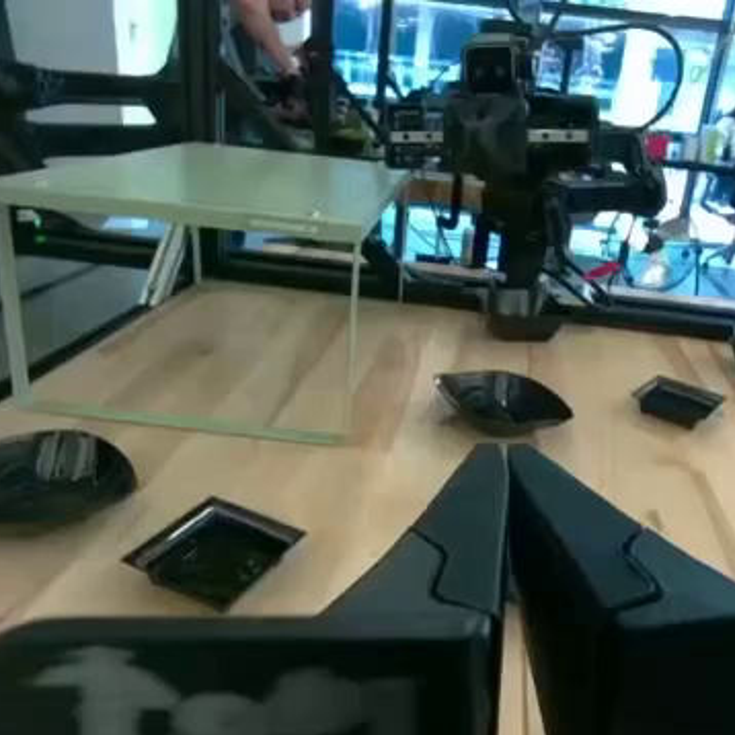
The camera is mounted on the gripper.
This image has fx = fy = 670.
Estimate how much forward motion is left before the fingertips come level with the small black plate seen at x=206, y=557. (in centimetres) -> 17.2 cm
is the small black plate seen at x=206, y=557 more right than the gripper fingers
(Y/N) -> N
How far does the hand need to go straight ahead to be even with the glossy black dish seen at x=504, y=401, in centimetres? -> 35.6 cm
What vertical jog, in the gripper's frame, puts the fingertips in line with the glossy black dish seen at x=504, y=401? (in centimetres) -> 14.3 cm down
